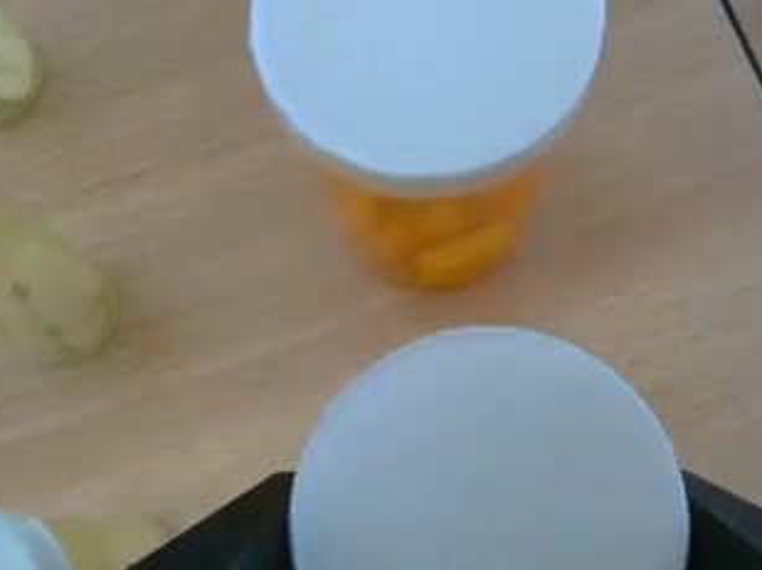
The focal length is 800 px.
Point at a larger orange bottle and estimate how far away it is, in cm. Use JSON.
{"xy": [430, 92], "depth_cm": 10.8}
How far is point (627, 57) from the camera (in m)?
0.175
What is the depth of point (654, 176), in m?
0.171
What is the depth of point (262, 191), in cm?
17.1
